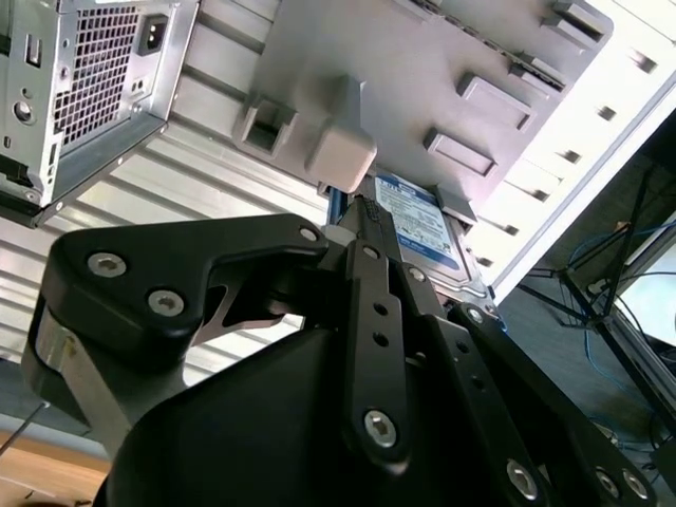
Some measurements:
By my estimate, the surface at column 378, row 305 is 9.6cm from the camera.
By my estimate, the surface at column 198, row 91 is 32.8cm from the camera.
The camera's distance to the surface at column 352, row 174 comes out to 20.7cm.
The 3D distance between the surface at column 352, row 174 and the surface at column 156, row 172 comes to 23.2cm.
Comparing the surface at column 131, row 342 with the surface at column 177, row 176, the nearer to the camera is the surface at column 131, row 342.
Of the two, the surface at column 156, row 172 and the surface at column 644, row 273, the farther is the surface at column 644, row 273.
